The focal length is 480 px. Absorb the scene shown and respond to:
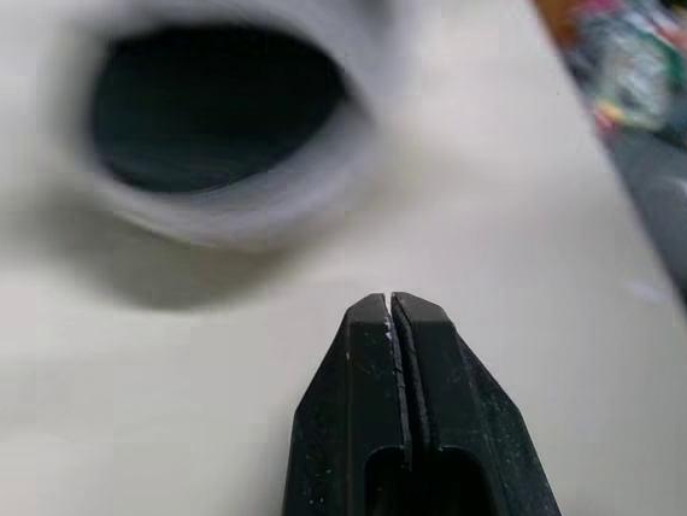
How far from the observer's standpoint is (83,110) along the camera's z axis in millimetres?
126

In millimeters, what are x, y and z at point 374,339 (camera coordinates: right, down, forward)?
(5, 12, 70)

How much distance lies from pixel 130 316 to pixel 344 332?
6.2 cm

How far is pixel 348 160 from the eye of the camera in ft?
0.418

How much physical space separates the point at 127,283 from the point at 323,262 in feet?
0.157

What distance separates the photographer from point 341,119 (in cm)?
12.9

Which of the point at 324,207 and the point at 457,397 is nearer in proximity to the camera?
the point at 457,397

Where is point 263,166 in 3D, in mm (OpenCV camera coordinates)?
(-20, -23, 122)

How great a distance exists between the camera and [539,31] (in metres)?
0.204

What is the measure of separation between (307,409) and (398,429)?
0.013 m

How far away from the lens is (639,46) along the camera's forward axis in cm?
109.5

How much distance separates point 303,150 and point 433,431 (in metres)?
0.085

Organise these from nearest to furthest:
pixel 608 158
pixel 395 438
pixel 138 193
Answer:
pixel 395 438
pixel 138 193
pixel 608 158

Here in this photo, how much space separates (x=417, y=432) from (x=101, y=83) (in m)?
0.125

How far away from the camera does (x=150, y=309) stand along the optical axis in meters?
0.111

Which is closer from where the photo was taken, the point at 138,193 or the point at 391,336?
the point at 391,336

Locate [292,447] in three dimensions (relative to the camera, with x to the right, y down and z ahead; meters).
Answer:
(-0.007, 0.024, 0.060)

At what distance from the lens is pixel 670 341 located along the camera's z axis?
0.113m

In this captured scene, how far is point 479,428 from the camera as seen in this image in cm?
5.9

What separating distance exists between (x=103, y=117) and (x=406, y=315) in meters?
0.101

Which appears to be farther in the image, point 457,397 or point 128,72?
point 128,72

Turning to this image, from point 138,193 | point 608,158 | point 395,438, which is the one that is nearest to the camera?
point 395,438

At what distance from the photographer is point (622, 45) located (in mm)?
1086
